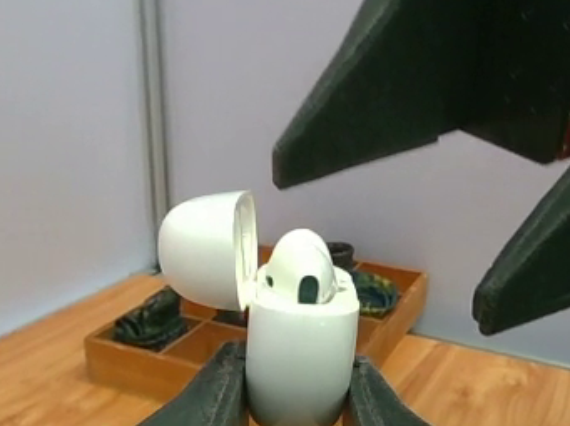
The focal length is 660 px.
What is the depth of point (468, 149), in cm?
77.7
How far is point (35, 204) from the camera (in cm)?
80.4
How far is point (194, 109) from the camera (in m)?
0.933
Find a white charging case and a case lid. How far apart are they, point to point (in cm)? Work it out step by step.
White charging case: pixel (301, 343), depth ~ 11.2 cm
Case lid: pixel (209, 249), depth ~ 11.8 cm
Gap across the image ~ 2.3 cm
Depth gap = 11.8 - 11.2 = 0.6 cm
Straight-line distance = sqrt(gap across the image**2 + depth gap**2) = sqrt(2.3**2 + 0.6**2) = 2.4 cm
